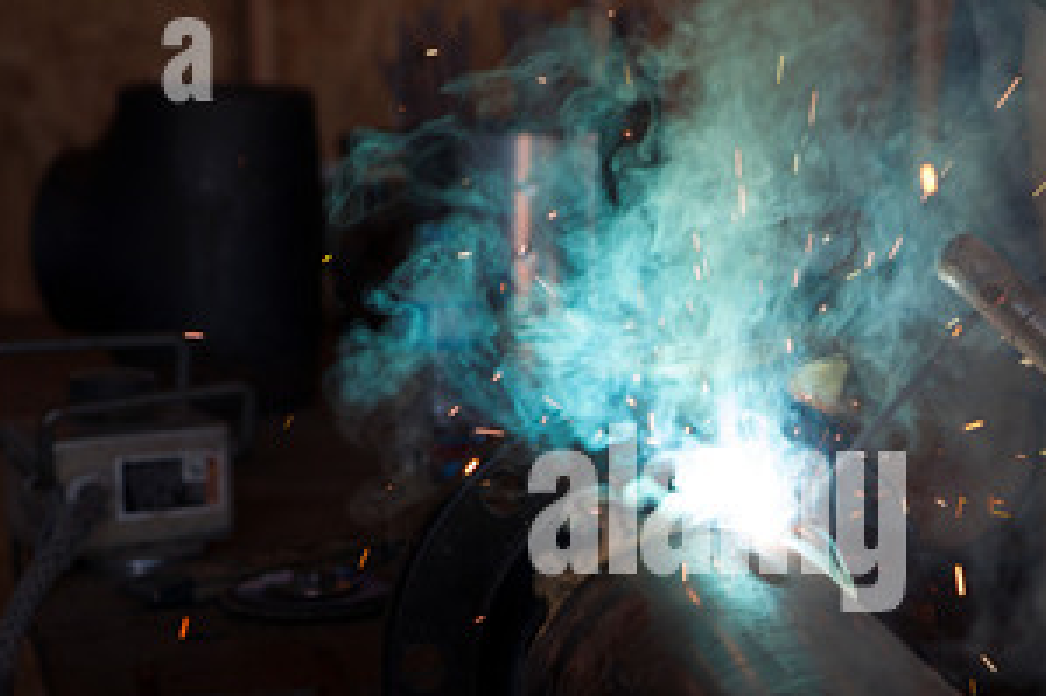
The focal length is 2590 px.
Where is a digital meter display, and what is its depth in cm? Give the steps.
Pixel: (166, 484)
Opposite edges: (120, 491), (218, 477)
Apparent size = √((218 − 120)² + (491 − 477)²) = 99 px
Physical size ≈ 7.9 cm
Distance from the camera = focal length × physical size / apparent size = 2590 × 7.9 / 99 = 206.7 cm
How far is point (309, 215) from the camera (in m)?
2.741
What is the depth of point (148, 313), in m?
2.654
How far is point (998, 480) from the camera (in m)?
1.690
